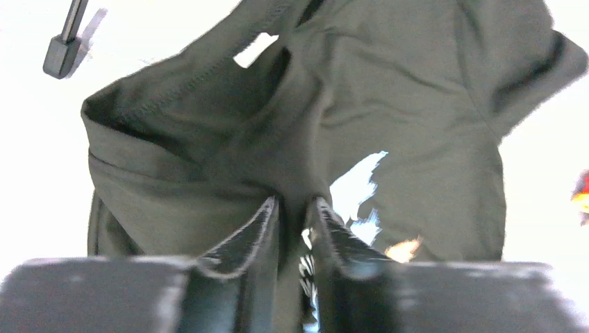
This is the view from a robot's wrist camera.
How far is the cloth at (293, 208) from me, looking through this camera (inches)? 6.8
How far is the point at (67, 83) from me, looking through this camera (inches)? 6.2
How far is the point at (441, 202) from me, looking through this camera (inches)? 11.7
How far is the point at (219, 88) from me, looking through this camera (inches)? 7.3
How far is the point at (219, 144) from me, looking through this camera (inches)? 7.3
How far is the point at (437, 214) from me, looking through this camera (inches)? 11.8
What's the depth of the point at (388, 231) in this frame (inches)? 10.8
